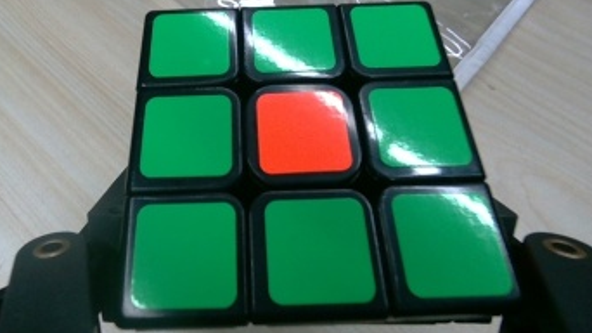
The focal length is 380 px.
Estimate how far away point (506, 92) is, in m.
0.21
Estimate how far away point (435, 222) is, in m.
0.06
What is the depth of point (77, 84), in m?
0.20
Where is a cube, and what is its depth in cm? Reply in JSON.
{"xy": [450, 271], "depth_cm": 6.0}
